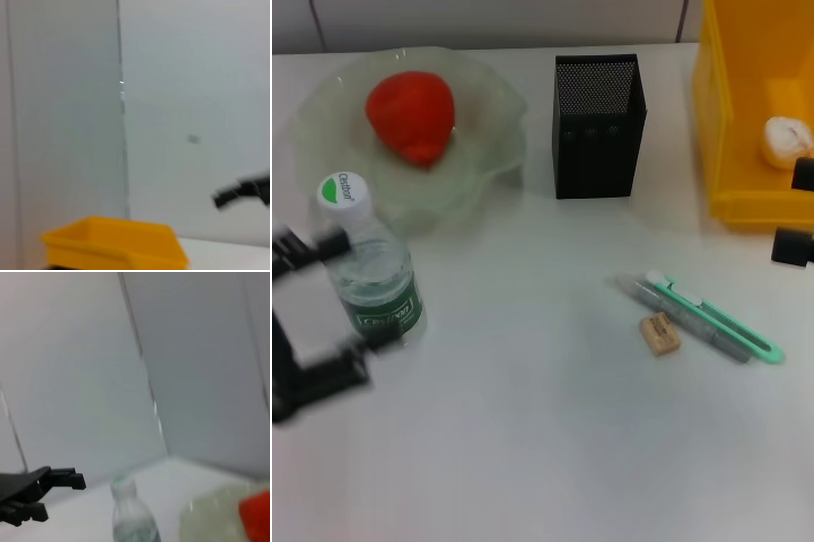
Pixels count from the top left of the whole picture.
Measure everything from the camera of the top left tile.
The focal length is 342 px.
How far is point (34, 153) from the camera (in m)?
0.676
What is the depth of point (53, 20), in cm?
72.8
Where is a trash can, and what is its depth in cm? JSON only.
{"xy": [118, 241], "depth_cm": 65.5}
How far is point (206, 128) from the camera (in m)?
0.862
